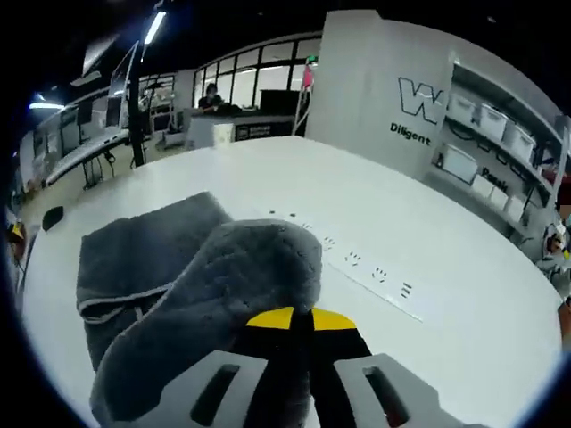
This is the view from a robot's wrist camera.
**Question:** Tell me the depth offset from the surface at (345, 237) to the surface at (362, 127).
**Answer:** 1802 mm

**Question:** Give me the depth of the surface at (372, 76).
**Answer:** 1665 mm

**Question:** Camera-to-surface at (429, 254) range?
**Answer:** 266 mm

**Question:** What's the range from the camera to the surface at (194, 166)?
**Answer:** 440 mm

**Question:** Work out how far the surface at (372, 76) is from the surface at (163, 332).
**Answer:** 2669 mm

